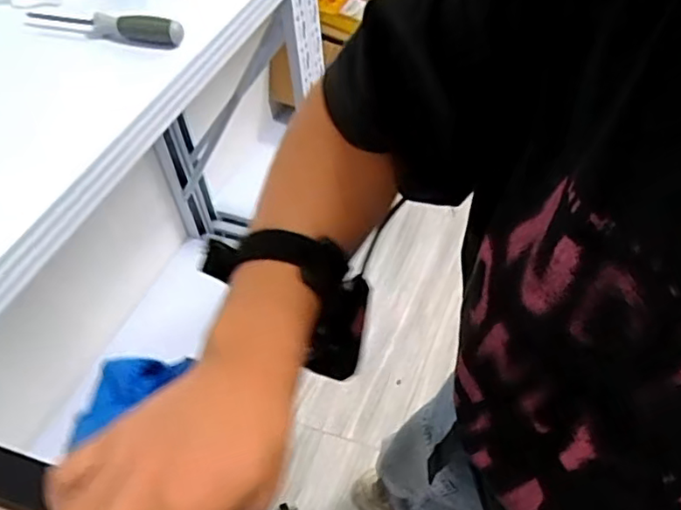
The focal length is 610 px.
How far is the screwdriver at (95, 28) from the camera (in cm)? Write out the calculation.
Edge pixels: (26, 18), (184, 35)
Actual size parallel to the image plane ≈ 20.6 cm
Size in pixels = √((184 - 26)² + (35 - 18)²) = 159 px
Depth = focal length × actual size / size in pixels = 610 × 20.6 / 159 = 79.0 cm
